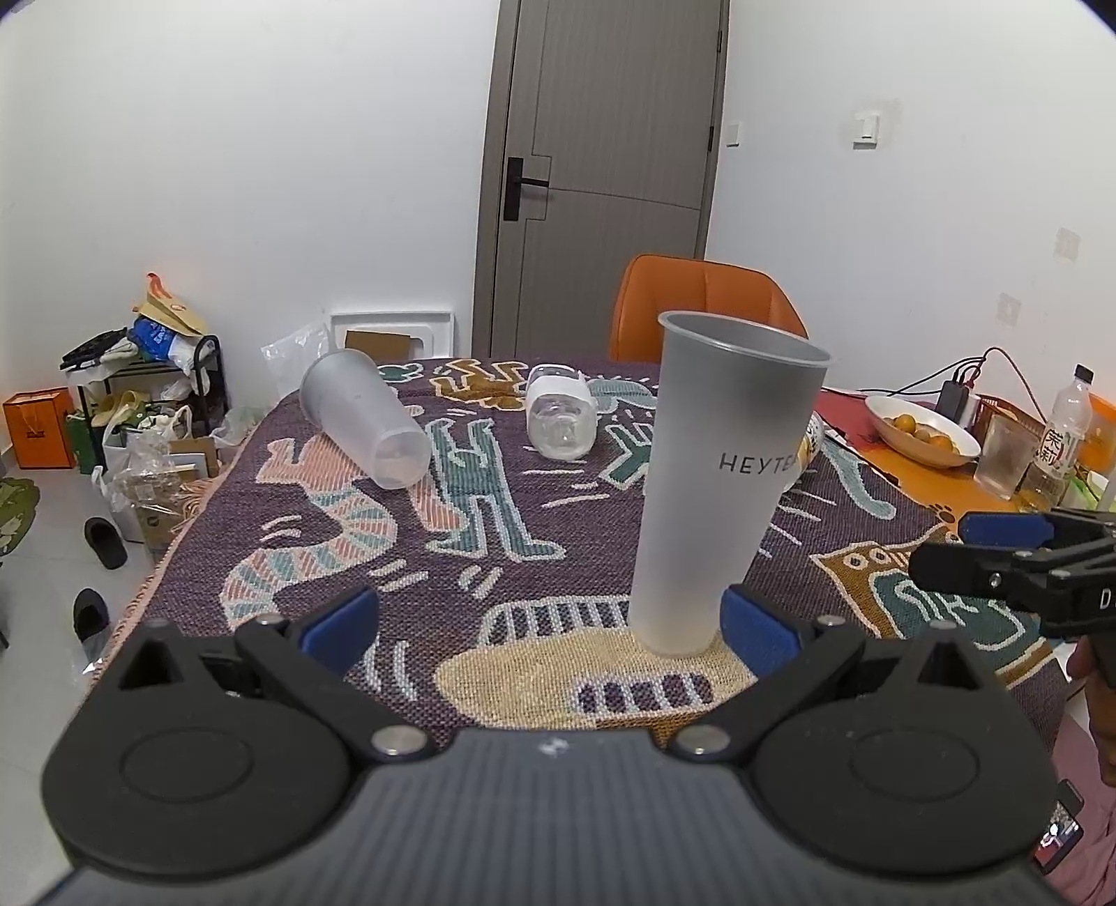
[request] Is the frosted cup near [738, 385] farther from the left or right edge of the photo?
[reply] left
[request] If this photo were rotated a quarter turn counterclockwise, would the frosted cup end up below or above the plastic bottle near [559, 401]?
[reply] above
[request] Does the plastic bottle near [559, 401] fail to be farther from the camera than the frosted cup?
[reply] no
